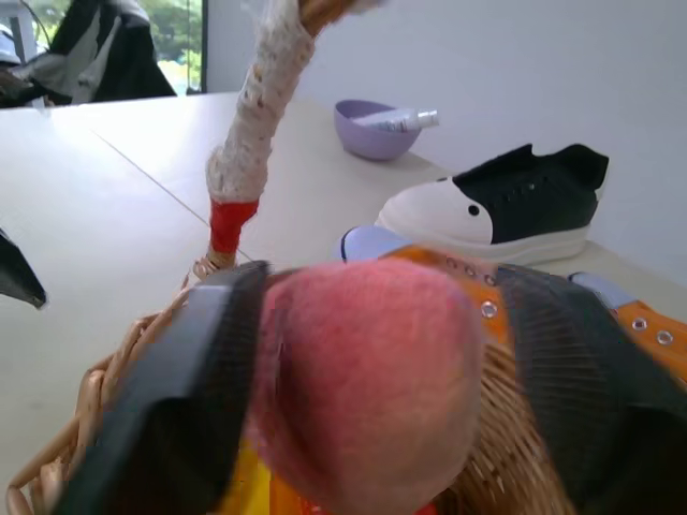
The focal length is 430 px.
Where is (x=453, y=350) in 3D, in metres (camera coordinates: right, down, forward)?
(0.026, 0.021, 0.096)

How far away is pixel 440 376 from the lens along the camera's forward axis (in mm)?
93

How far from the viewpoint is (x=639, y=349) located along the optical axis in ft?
0.218

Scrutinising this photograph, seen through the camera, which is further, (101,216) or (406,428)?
(101,216)

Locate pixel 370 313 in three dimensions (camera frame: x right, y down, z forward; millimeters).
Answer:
(7, 13, 96)

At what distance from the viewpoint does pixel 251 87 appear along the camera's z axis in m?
0.128

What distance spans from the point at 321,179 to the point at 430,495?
49.0cm

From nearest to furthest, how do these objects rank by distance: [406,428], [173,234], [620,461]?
1. [620,461]
2. [406,428]
3. [173,234]

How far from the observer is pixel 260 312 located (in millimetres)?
93

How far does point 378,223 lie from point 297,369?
34.0 cm

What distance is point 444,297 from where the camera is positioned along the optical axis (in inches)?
4.05

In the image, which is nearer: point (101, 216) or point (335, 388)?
point (335, 388)

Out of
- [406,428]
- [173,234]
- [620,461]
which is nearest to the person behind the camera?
[620,461]

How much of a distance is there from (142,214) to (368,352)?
15.62 inches

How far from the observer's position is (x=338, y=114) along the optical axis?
642mm

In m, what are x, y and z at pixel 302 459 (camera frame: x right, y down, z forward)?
(-0.008, 0.047, 0.097)

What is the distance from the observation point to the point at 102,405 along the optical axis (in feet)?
0.418

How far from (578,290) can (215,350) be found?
6.6cm

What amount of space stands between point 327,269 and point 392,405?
38mm

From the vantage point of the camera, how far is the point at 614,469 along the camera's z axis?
0.064 metres

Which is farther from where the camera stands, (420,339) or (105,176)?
(105,176)

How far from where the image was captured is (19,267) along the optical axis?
139 mm

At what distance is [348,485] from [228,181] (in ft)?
0.342
